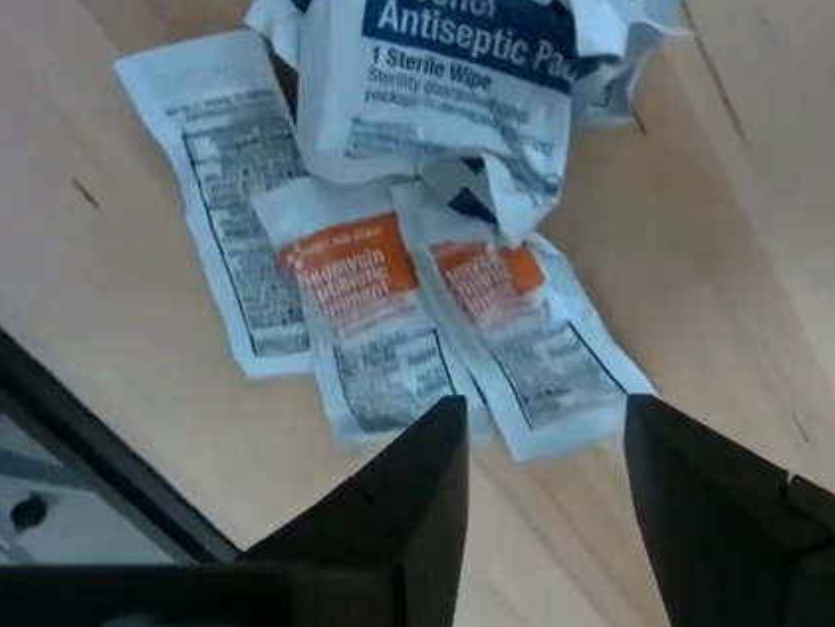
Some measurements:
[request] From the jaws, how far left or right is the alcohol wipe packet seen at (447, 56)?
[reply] Roughly 1.8 cm to the left.
